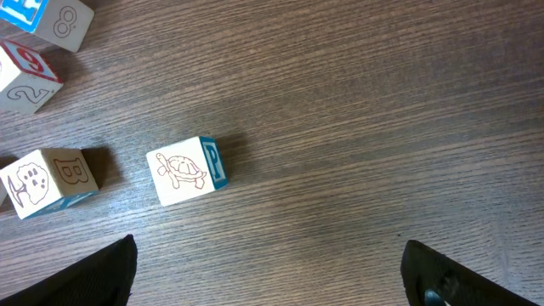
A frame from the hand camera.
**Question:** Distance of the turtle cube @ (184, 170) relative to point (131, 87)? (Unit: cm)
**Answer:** Roughly 7.6cm

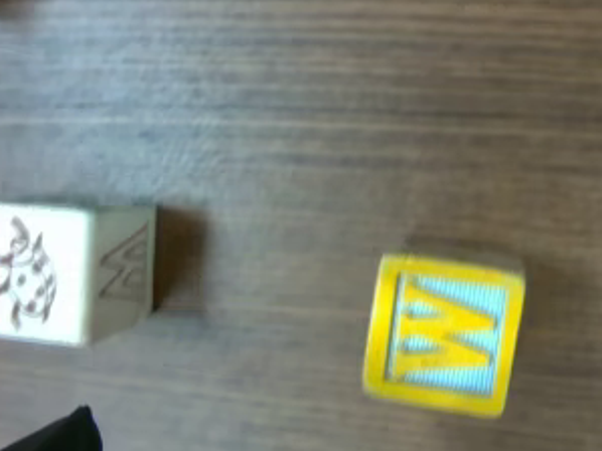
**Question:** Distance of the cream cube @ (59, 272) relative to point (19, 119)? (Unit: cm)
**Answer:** Roughly 5.6cm

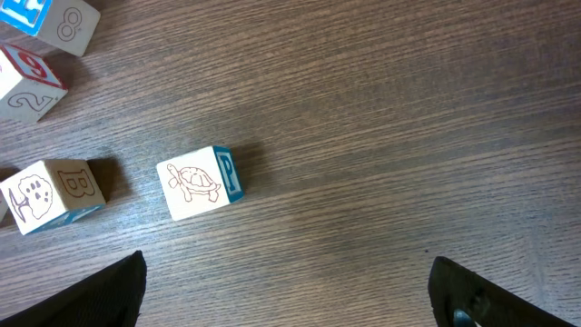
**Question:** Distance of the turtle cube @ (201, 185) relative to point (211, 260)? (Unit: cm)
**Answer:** Roughly 5.6cm

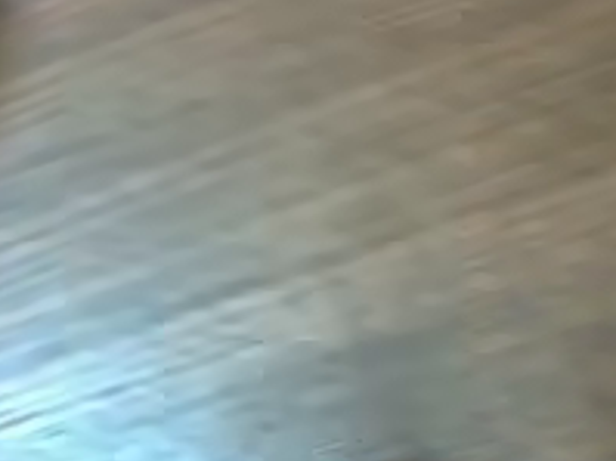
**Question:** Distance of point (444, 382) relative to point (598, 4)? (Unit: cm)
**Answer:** Roughly 6.5cm

